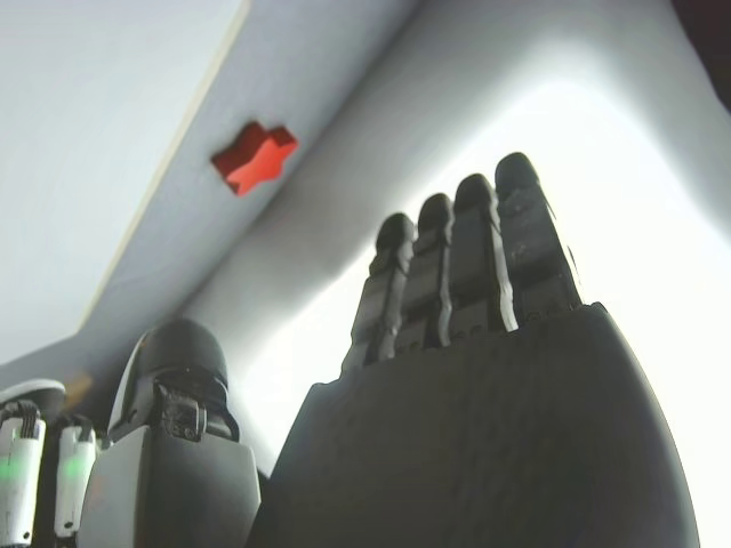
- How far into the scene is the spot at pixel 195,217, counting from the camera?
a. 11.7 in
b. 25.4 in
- a. 11.7 in
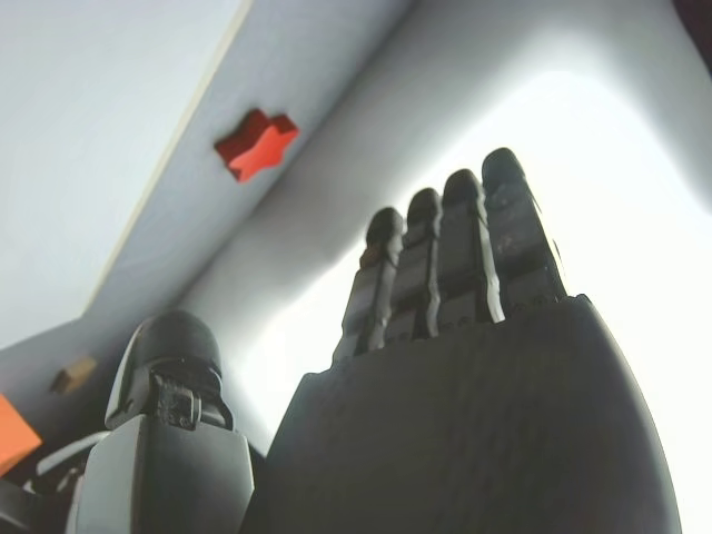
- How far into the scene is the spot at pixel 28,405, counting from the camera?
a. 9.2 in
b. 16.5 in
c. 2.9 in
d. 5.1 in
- b. 16.5 in
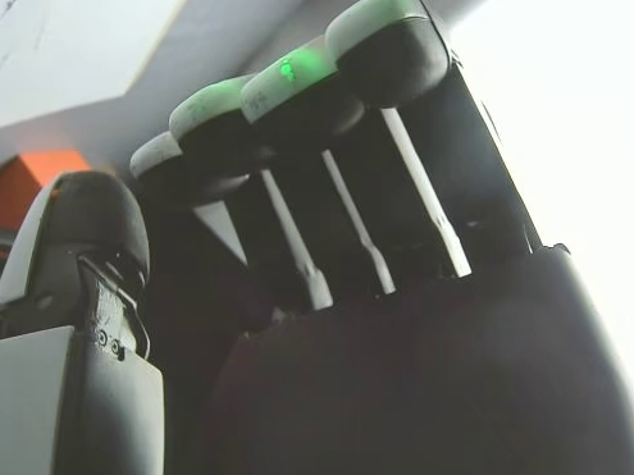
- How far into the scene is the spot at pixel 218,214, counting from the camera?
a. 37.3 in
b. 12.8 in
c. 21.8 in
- c. 21.8 in
